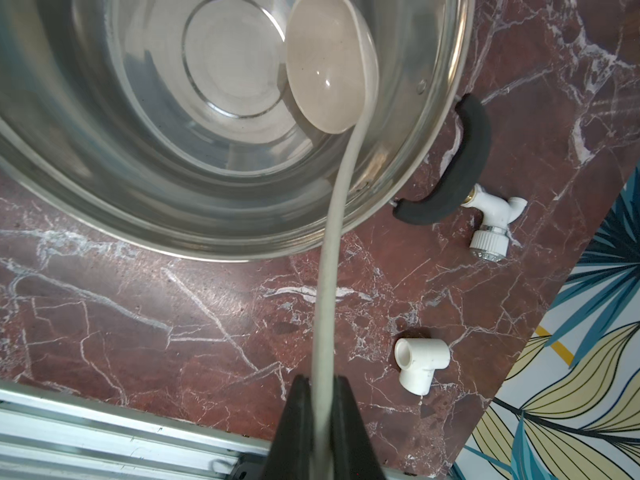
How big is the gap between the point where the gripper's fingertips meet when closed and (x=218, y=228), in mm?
110

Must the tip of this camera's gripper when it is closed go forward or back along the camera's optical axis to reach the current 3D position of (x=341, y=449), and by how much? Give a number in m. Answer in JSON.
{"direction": "back", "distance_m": 0.032}

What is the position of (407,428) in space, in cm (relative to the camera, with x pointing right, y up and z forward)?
(12.9, -25.8, 39.7)

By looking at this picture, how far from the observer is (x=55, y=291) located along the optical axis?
9.21 inches

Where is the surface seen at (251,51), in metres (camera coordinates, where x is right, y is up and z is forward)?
(-0.059, 0.151, 0.230)

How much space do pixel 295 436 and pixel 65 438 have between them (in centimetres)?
33.4

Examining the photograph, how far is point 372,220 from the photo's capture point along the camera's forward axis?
0.989 feet

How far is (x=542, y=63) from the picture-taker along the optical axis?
314 millimetres

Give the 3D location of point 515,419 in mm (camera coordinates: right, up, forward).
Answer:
(336, -287, 460)

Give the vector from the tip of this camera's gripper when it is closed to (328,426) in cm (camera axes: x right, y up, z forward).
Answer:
(0.0, 0.2, -2.2)

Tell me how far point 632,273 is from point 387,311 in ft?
1.34

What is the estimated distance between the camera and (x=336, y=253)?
0.341ft

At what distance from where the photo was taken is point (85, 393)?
260 mm

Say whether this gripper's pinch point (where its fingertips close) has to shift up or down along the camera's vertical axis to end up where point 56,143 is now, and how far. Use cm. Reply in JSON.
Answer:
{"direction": "up", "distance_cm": 9.4}

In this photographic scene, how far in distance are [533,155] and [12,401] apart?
23.86 inches

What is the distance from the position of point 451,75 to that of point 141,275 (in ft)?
0.94

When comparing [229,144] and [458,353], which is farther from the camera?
[458,353]

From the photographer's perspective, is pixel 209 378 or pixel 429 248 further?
pixel 429 248

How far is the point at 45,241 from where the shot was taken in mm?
224

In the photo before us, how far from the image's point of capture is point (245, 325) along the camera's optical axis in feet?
0.95

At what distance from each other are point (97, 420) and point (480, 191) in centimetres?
45.7

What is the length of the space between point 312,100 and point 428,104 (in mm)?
93

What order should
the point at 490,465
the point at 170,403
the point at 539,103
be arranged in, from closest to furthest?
the point at 170,403 → the point at 539,103 → the point at 490,465

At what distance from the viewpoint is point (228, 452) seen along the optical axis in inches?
12.63

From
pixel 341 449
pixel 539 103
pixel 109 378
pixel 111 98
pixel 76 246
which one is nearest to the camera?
pixel 341 449

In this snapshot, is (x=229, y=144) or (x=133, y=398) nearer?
(x=229, y=144)

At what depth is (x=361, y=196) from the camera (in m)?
0.18
